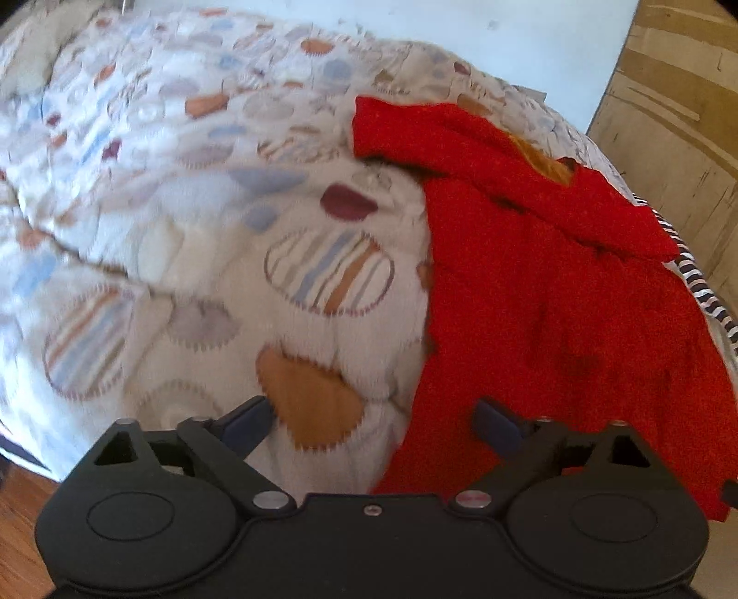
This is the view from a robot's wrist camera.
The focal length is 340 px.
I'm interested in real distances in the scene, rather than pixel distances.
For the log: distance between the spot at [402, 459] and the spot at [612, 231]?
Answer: 36.6cm
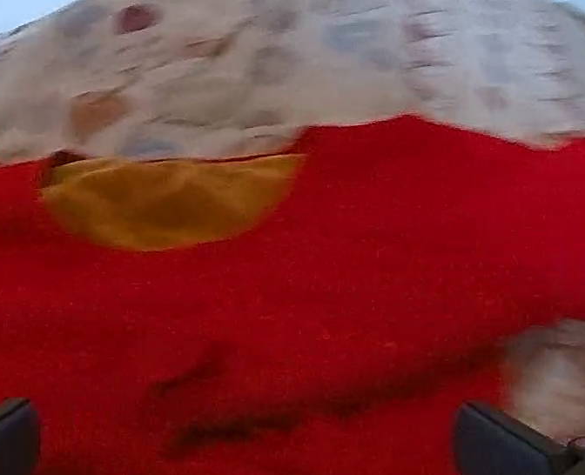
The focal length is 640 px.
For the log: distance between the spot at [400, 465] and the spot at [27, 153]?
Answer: 41.5cm
